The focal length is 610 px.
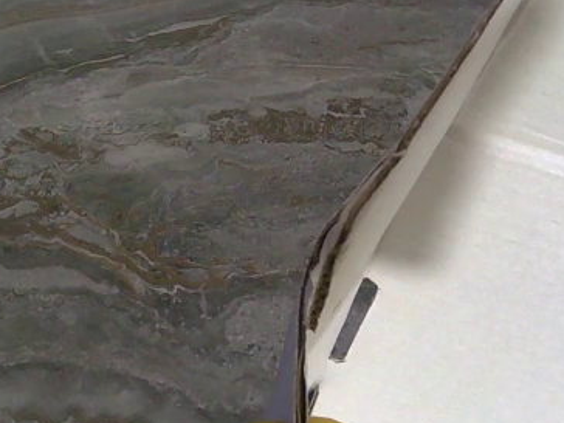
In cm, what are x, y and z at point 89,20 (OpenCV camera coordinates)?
(-11.1, -11.0, 35.4)

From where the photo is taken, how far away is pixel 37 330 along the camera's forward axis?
0.220 meters

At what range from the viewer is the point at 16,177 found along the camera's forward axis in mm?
265

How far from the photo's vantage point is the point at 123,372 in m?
0.215

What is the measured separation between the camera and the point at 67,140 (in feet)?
0.940

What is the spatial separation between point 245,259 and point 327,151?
88 millimetres

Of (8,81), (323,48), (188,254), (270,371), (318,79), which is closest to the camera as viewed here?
(270,371)

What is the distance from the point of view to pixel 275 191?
292mm

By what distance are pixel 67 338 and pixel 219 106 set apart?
0.504 feet

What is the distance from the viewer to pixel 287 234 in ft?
0.901

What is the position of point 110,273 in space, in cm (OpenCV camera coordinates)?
(-6.8, 2.5, 24.2)

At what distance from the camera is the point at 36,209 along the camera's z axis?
0.256m

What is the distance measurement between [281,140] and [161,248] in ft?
0.313

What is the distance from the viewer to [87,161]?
0.918 ft

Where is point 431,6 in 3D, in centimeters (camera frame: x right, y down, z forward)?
(11.0, -15.0, 45.1)

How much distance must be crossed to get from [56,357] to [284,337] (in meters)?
0.085

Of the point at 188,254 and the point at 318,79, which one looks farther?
the point at 318,79

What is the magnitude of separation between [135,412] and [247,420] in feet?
0.127

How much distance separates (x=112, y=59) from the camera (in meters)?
0.334

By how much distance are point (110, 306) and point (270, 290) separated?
0.064m

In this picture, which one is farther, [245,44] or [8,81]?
[245,44]

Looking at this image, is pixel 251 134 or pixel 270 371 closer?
pixel 270 371

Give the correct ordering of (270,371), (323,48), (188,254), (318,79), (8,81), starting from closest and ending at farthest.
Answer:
(270,371), (188,254), (8,81), (318,79), (323,48)
